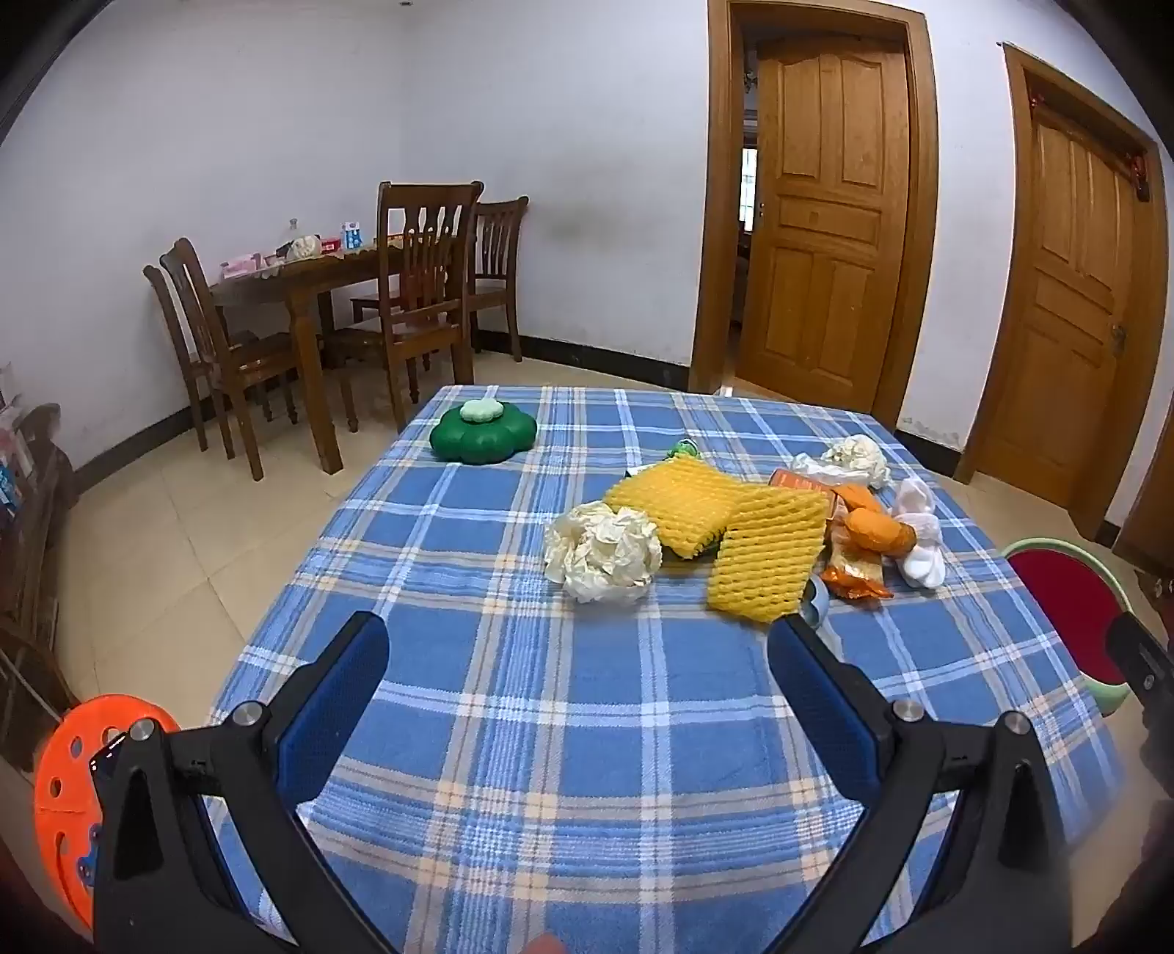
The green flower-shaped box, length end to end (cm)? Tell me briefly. End to end, the green flower-shaped box spans about 9.5cm.
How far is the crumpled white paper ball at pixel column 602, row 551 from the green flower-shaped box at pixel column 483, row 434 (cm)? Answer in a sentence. The vector from the crumpled white paper ball to the green flower-shaped box has a length of 18.6cm.
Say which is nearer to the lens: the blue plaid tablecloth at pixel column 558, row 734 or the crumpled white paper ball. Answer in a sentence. The blue plaid tablecloth and the crumpled white paper ball differ in depth, and the closer of them is the blue plaid tablecloth.
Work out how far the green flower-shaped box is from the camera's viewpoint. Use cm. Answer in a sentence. Looking through the camera, the green flower-shaped box is about 37.3cm away.
